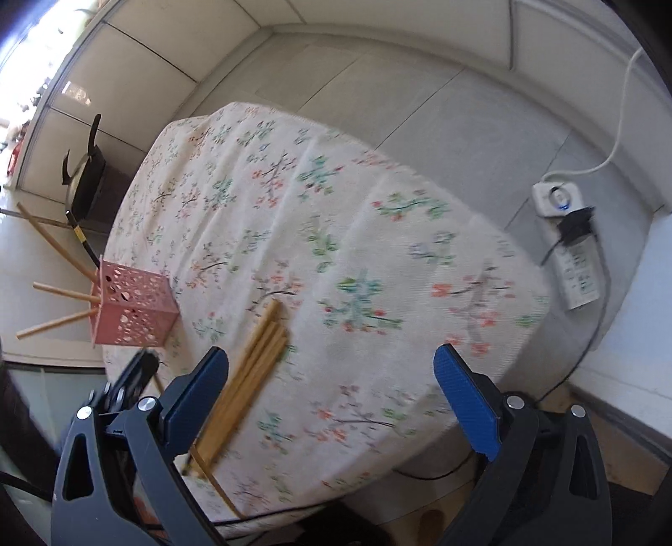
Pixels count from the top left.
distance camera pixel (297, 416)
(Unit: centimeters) I'd say 18 centimeters.
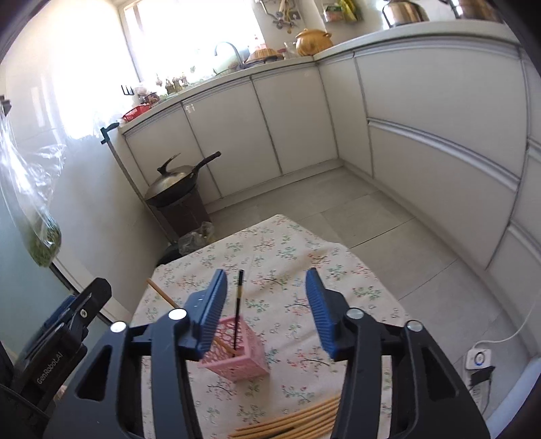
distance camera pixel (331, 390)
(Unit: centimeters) I'd say 23 centimeters.
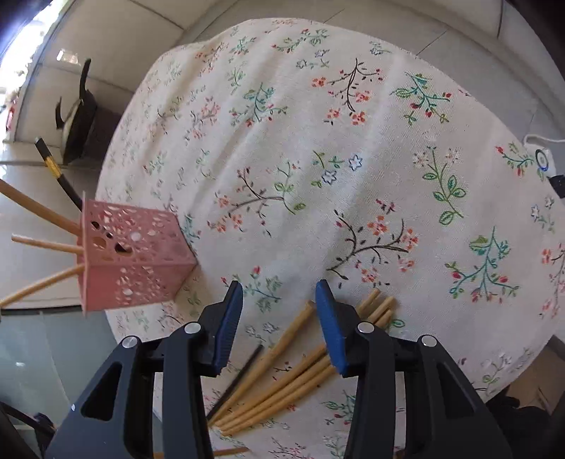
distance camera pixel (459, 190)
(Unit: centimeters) I'd say 9 centimeters.
